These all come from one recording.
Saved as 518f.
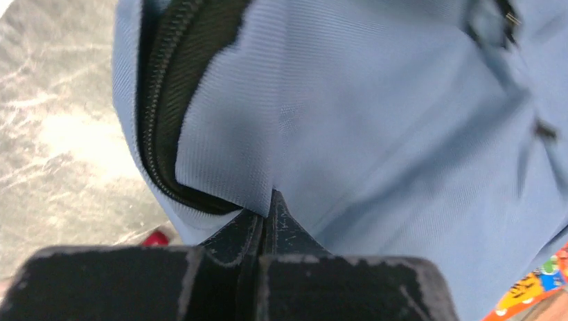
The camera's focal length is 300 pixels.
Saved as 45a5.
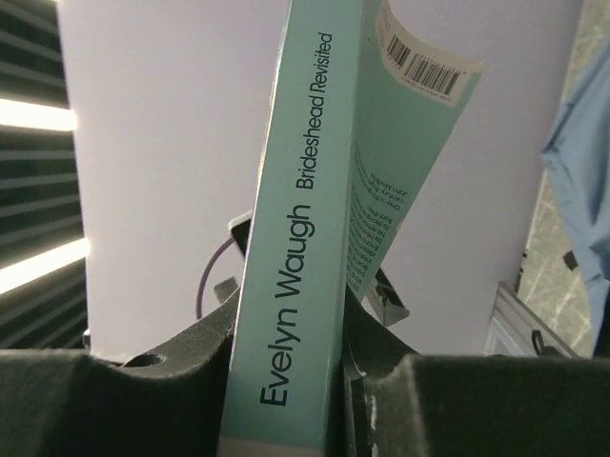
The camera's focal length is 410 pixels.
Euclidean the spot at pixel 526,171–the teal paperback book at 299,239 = 30.7 inches
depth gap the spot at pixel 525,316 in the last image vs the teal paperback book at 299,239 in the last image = 24.1 inches
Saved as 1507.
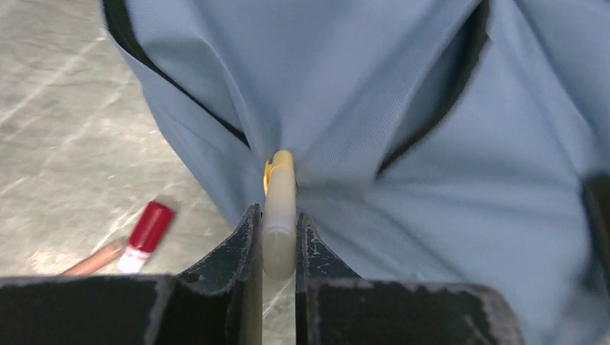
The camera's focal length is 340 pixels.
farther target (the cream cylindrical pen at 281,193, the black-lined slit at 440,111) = The black-lined slit
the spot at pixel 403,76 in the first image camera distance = 9.6 inches
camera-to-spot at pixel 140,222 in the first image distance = 11.9 inches
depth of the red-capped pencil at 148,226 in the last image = 9.1 inches
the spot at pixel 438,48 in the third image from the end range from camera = 9.9 inches
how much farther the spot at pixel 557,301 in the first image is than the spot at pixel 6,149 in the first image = 9.8 inches
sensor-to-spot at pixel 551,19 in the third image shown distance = 8.5 inches
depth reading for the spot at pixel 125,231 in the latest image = 9.6 inches
